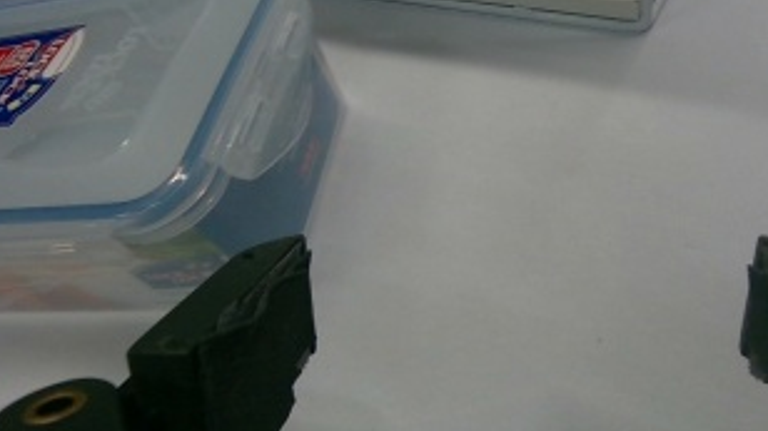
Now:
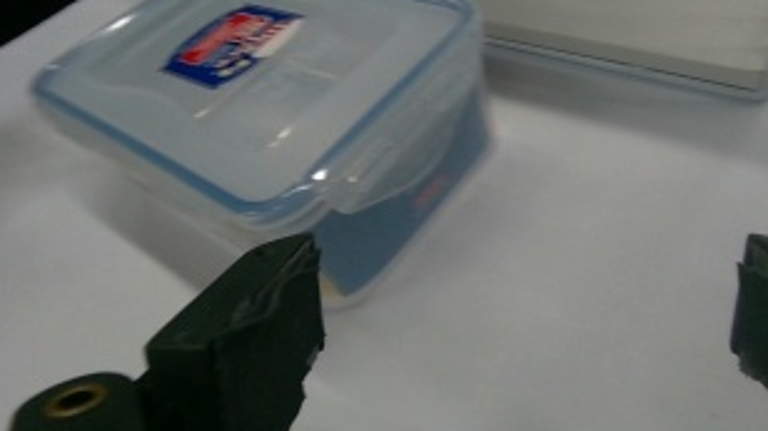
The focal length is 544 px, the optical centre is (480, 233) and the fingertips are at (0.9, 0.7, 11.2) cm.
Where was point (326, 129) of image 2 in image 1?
[189, 107]
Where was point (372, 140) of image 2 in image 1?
[243, 99]
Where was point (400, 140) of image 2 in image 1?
[270, 94]
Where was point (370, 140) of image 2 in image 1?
[240, 100]
